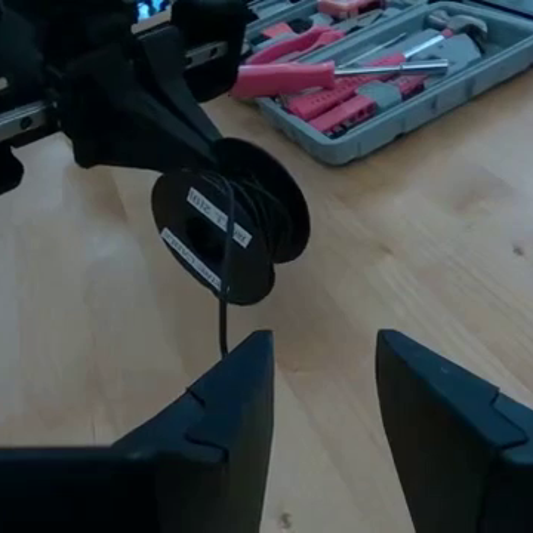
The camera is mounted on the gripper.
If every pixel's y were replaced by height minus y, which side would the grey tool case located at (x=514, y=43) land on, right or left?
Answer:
Right
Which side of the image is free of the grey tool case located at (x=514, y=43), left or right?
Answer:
Left
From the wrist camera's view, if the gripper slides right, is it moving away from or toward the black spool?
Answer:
Away from
